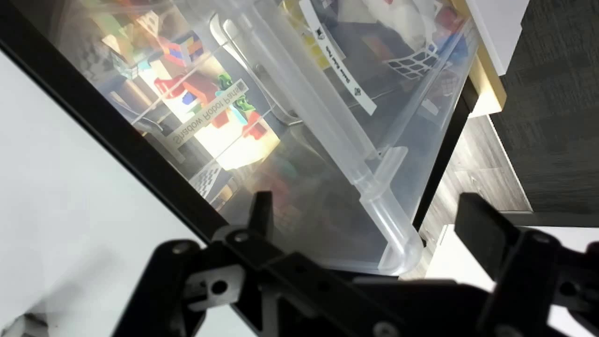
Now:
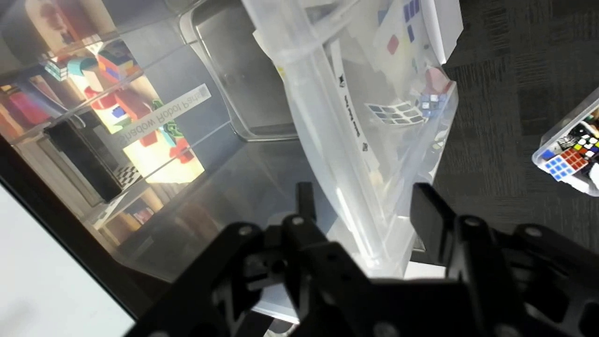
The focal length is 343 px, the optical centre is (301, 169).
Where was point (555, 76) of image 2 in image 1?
out of view
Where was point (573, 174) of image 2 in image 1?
out of view
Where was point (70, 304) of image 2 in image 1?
hidden
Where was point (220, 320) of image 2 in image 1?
on the gripper
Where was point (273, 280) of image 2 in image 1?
on the gripper
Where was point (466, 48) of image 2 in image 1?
out of view
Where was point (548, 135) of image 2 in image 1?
out of view
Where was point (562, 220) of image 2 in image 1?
out of view
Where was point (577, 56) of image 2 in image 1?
out of view
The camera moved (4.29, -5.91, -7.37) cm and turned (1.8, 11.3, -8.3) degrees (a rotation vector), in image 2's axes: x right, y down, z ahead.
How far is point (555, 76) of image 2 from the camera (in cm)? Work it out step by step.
Match in image 1: out of view, so can't triangulate
Estimated depth ≈ 117.2 cm
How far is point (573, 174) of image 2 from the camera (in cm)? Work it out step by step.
Match in image 1: out of view, so can't triangulate
Estimated depth ≈ 118.9 cm
